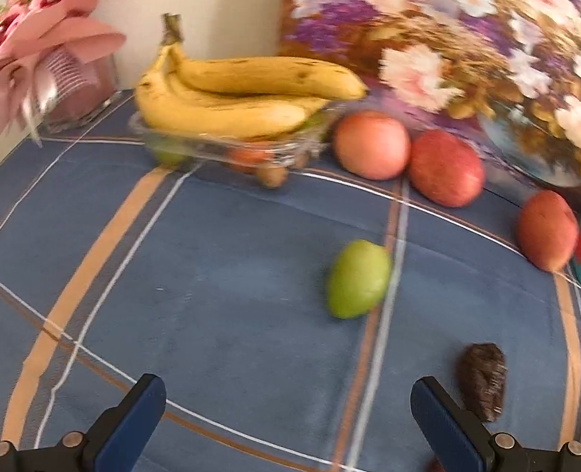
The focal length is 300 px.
(1) Depth of the spot at pixel x=334, y=171 from the viewer?
Solution: approximately 27.9 centimetres
(2) Depth of the spot at pixel x=203, y=360 from the viewer?
Solution: approximately 16.5 centimetres
(3) Depth of the spot at pixel x=139, y=431 from the viewer?
Solution: approximately 6.8 centimetres
(4) Depth of the spot at pixel x=53, y=206 from the viewer?
Solution: approximately 24.8 centimetres
(5) Depth of the spot at pixel x=371, y=301 from the viewer?
Solution: approximately 17.7 centimetres
